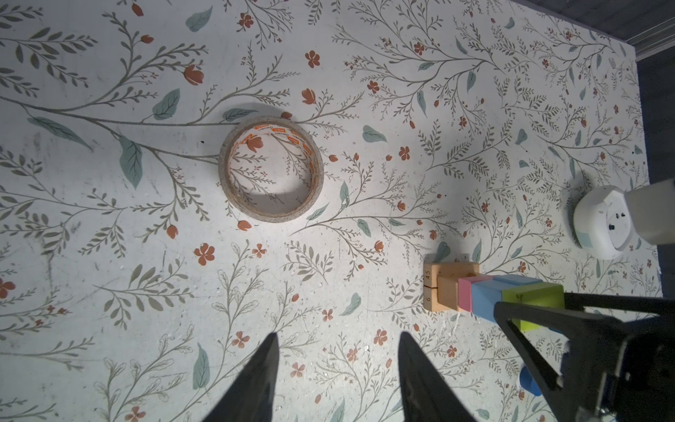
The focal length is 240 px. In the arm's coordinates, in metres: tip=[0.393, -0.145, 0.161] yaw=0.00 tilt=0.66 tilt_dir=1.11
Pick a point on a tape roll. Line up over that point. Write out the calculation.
Tape roll: pixel (272, 170)
Where the gripper would land: (286, 284)
Offset right in the image ~ -0.017 m
Offset up in the image ~ 0.105 m
Image right, in the arm's axes = (cos(yaw), sin(yaw)) = (cos(0.00), sin(0.00)) = (1.000, 0.000)
Image up, in the arm's axes = (-sin(yaw), cos(yaw)) = (0.000, 1.000)
Move = offset right * image right + offset up * image up = -0.017 * (1.000, 0.000) + 0.105 * (0.000, 1.000) = (-0.017, 0.105) m
New position = tip + move = (0.393, -0.145) + (-0.017, 0.105) = (0.376, -0.040) m
Distance to move = sqrt((-0.017)**2 + 0.105**2) = 0.106 m
Lined up to begin with (within 0.02 m)? 0.106 >= 0.02, so no
